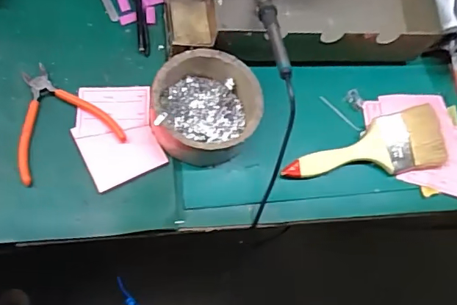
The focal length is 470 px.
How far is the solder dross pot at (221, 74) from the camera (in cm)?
54.7
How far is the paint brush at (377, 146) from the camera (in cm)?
56.6
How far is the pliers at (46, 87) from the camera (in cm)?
55.5
